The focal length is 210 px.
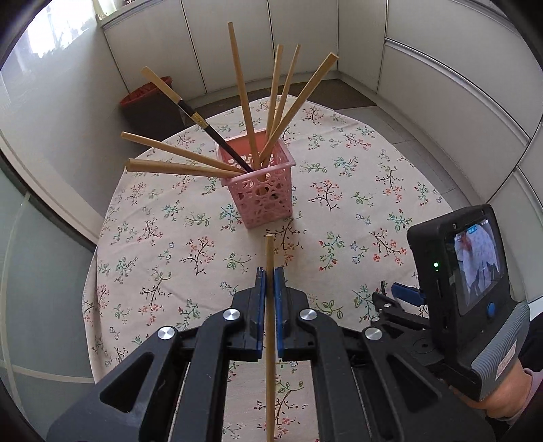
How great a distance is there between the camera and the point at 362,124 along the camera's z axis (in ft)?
1.297

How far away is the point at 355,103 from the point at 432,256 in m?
1.117

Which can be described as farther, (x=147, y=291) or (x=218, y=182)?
(x=218, y=182)

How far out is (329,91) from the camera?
1.003 metres

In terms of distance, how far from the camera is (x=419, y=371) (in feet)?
0.136

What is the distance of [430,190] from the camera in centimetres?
29.0

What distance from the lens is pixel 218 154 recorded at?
22.8 cm

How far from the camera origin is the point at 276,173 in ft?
0.708

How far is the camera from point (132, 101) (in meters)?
0.605

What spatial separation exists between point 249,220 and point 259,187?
6.1cm

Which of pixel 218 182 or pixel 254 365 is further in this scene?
pixel 218 182

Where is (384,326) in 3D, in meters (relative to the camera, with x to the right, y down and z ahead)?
(0.097, 0.089, 0.145)

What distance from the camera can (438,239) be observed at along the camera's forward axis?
86mm

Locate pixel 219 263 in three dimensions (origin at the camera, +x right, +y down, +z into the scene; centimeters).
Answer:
(-6.8, 5.3, 26.7)

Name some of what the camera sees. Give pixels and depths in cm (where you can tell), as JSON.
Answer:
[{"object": "wooden chopstick", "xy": [270, 258]}, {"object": "pink lattice basket", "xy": [261, 190], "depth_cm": 23.4}, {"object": "dark red bin", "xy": [149, 99], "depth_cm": 63.6}]

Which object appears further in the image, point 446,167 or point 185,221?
point 446,167

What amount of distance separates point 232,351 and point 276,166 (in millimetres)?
175

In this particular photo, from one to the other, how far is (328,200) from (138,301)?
0.319 m
